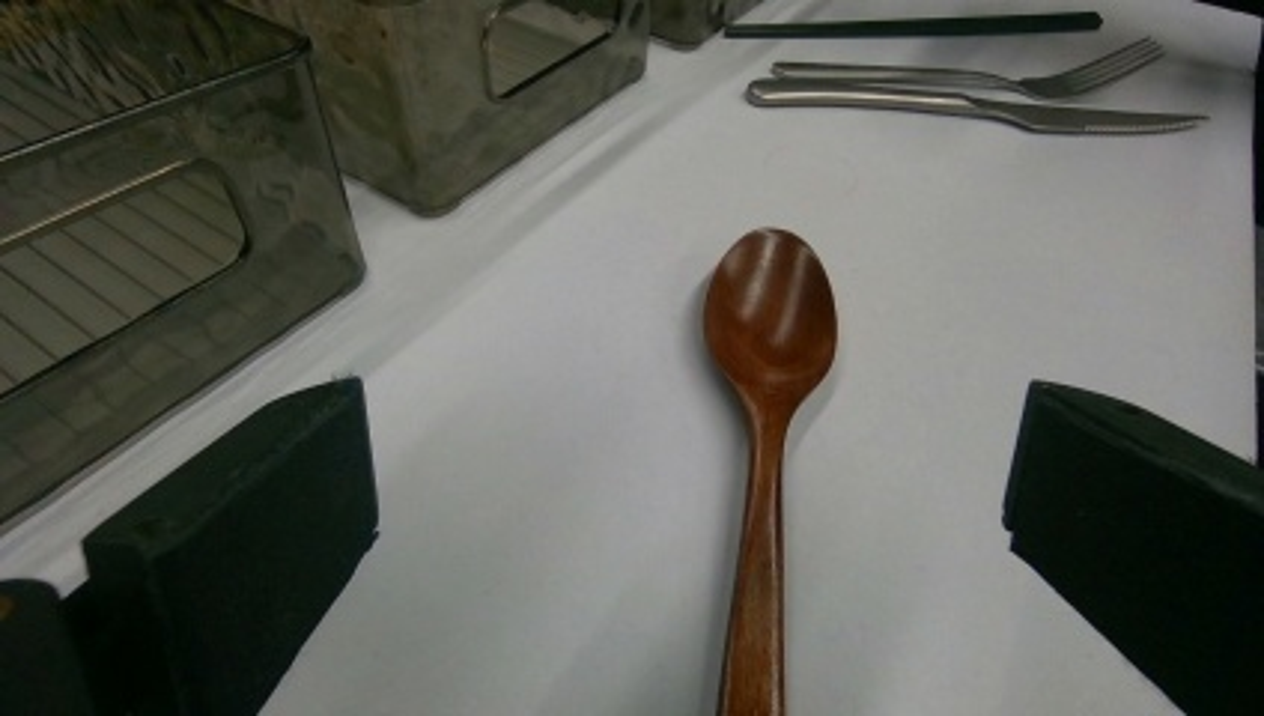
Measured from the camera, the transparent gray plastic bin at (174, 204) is 23.1 cm away.
